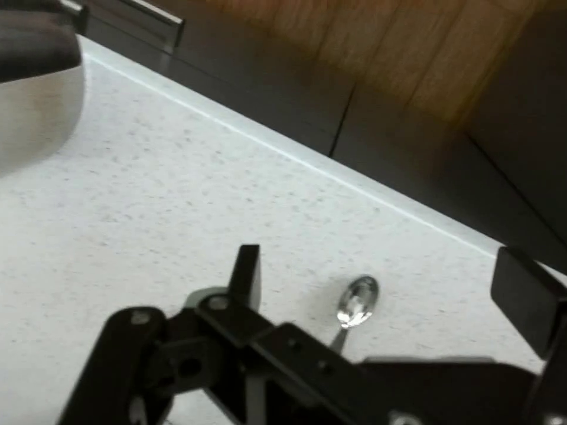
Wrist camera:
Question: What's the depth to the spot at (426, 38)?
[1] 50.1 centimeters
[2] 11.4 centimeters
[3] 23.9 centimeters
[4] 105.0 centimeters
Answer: 4

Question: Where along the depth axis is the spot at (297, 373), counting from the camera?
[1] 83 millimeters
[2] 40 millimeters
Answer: 1

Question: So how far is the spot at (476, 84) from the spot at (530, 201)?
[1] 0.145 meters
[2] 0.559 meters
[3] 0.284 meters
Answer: 2

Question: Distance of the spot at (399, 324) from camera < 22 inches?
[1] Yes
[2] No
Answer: 1

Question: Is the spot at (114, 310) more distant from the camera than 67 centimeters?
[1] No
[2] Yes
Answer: 1

